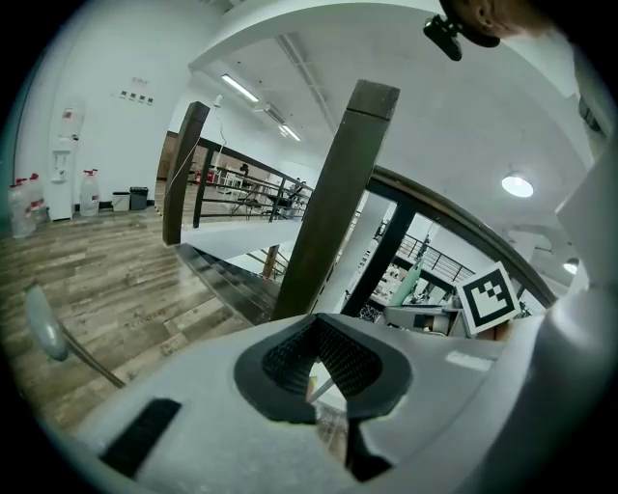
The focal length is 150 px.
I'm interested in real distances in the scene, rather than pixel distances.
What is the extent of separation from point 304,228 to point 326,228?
0.07m

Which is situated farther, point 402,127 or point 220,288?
point 402,127

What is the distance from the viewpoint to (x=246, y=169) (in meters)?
4.77

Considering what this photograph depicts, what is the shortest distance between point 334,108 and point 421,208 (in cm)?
473.2

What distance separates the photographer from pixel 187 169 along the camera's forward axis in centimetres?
93.3

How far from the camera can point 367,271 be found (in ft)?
1.56

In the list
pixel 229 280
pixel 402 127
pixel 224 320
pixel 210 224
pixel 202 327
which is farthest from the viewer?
pixel 402 127

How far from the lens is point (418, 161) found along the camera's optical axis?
3.97 m

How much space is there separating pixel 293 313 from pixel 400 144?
528.5cm

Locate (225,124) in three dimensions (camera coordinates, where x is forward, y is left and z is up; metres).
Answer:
(3.286, 2.685, 3.598)

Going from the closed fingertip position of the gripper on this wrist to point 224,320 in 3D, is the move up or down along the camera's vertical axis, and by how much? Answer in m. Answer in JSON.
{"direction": "down", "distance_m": 0.412}

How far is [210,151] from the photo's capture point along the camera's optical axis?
1.10 meters

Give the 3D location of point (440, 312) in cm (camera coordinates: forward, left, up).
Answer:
(14.4, -16.4, -9.0)

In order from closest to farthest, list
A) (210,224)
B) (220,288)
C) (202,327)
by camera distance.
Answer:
(202,327) → (220,288) → (210,224)

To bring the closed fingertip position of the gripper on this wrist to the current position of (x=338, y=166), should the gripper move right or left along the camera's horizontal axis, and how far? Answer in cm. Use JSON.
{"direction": "right", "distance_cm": 6.5}

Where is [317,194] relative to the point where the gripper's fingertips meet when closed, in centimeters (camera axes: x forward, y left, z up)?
(33.5, -0.1, 20.8)

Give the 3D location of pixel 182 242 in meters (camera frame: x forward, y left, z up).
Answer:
(1.156, 1.306, 0.008)

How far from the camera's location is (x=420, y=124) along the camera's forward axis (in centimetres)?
246.1

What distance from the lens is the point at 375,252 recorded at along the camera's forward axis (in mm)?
460

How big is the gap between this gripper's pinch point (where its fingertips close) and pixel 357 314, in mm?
484

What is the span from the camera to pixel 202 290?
0.84 m

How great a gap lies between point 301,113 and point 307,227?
5452 millimetres

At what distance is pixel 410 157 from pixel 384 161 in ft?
3.71

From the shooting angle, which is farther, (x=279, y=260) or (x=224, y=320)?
(x=279, y=260)

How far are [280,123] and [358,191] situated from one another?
540.8 cm

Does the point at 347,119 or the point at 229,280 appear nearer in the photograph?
the point at 347,119

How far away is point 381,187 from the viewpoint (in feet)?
1.34
